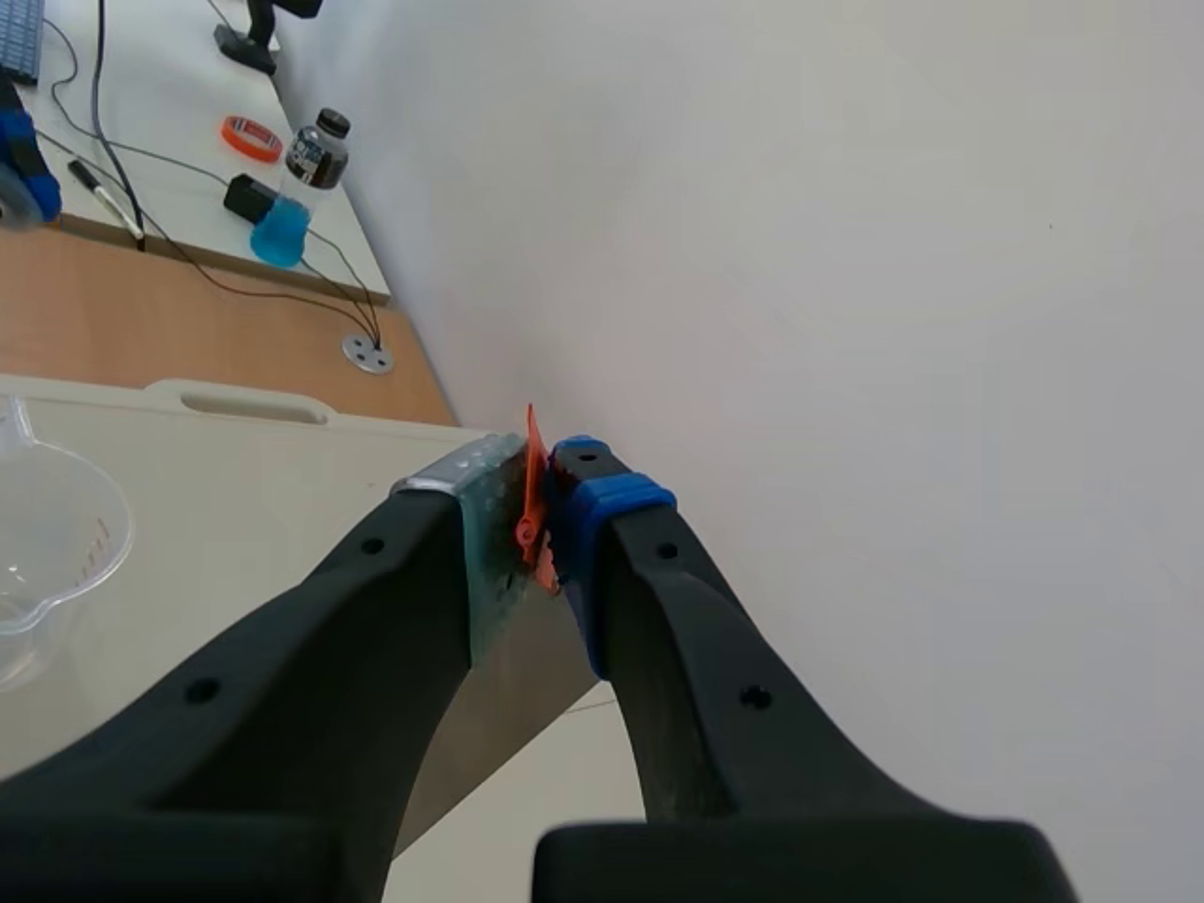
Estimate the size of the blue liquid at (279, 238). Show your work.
True size ≈ 9.1 cm
Endpoints: (268, 262), (297, 203)
Size in the image = √((297 − 268)² + (262 − 203)²) = 66 px
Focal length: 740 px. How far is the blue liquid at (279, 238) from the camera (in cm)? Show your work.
Depth = focal length × true size / size in the image = 740 × 9.1 / 66 = 102.0 cm
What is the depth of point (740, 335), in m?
0.732
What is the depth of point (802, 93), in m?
0.700
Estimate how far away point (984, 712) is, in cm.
56.0
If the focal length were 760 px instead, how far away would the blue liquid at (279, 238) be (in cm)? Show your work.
Depth = focal length × true size / size in the image = 760 × 9.1 / 66 = 104.8 cm
